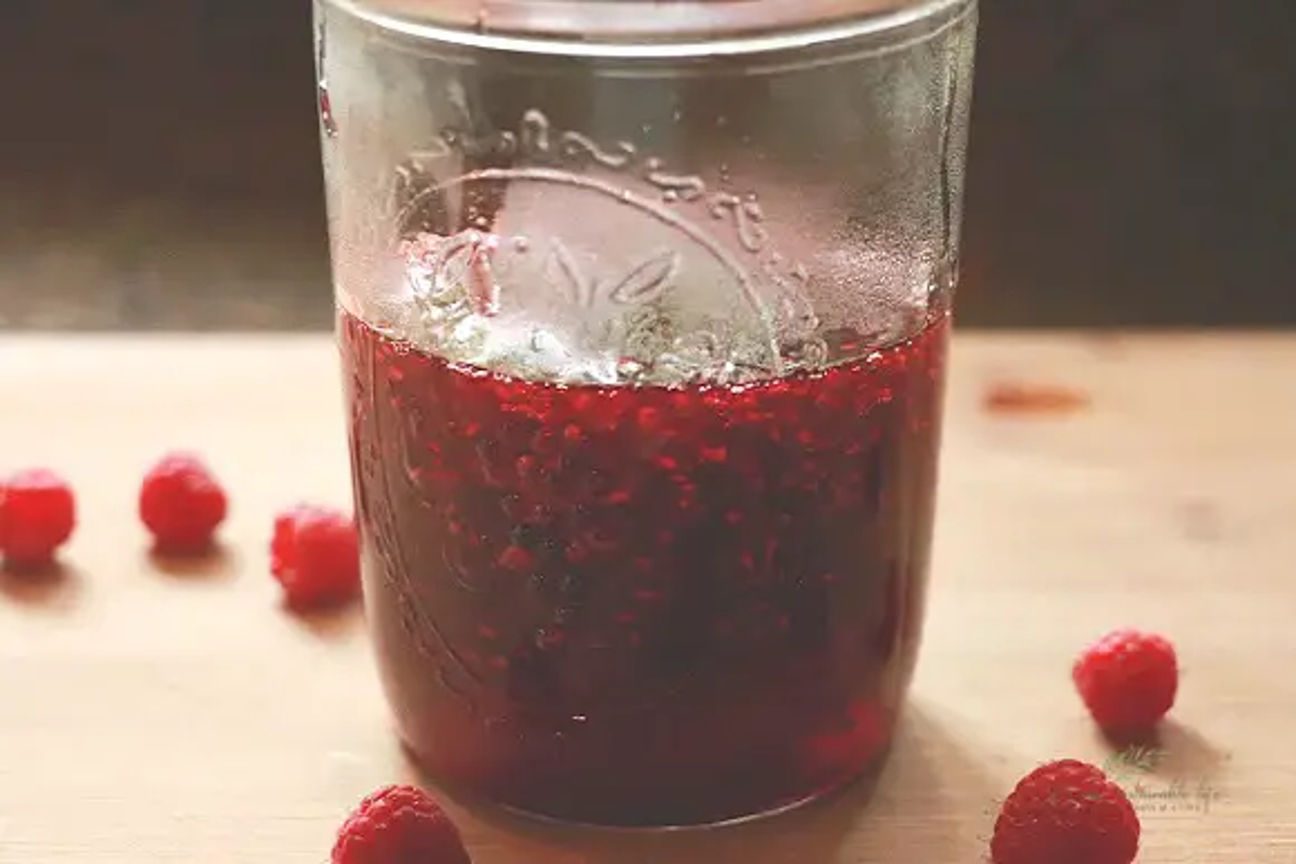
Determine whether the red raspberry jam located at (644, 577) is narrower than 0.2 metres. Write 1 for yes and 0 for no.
1

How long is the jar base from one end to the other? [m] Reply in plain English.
0.067 metres end to end.

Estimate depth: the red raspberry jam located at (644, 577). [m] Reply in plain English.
Roughly 0.446 metres.

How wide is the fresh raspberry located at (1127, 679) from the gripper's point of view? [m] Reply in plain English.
0.016 metres or so.

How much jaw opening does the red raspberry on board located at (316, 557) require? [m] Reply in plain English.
The red raspberry on board located at (316, 557): about 0.017 metres.

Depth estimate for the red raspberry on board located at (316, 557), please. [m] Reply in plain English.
Roughly 0.533 metres from the viewpoint.

